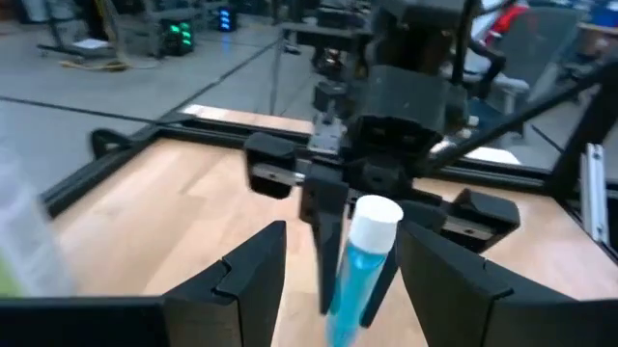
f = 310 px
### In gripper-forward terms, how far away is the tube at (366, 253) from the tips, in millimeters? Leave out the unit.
30

